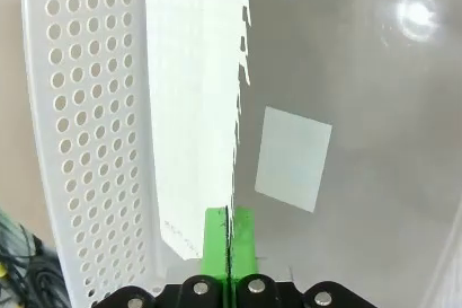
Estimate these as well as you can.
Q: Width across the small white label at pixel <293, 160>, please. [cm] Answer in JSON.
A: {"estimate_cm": 3.4}
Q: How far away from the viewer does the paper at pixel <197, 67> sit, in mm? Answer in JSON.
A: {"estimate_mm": 209}
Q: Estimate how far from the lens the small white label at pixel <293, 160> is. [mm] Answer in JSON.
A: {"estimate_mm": 205}
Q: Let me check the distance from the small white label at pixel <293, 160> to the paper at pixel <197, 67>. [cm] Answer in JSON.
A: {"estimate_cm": 6.8}
